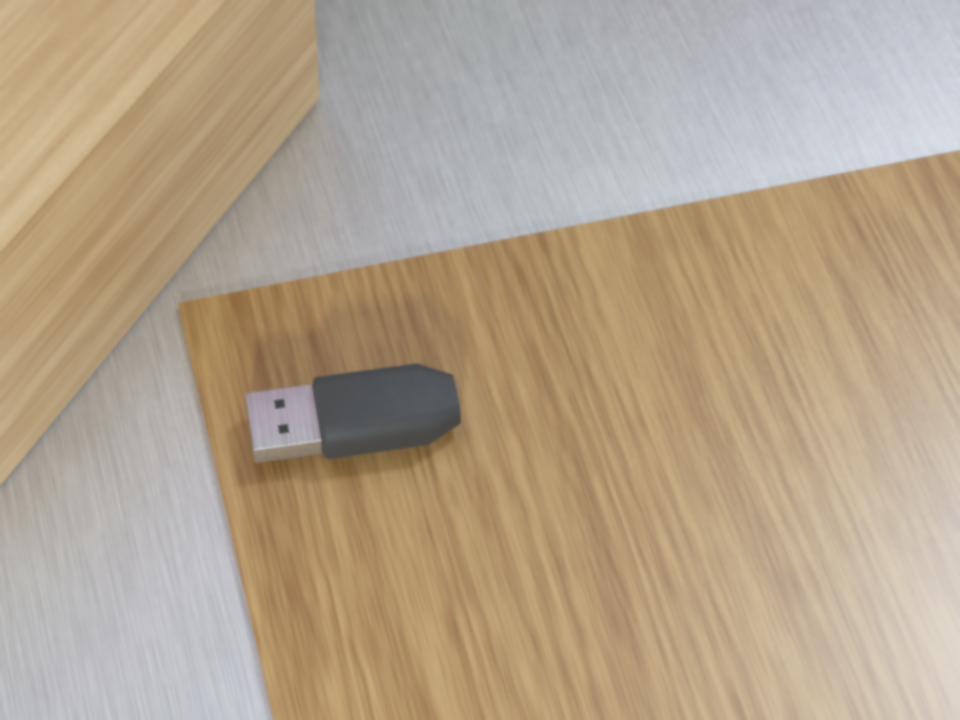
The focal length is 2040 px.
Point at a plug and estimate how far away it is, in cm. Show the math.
Pixel: (354, 413)
Endpoints: (250, 428), (458, 398)
Apparent size = sqrt((458 - 250)**2 + (428 - 398)**2) = 210 px
Physical size ~ 3.6 cm
Depth = focal length * physical size / apparent size = 2040 * 3.6 / 210 = 35.0 cm
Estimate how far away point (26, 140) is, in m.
0.332
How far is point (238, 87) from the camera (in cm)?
37.1
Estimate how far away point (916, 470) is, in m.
0.359
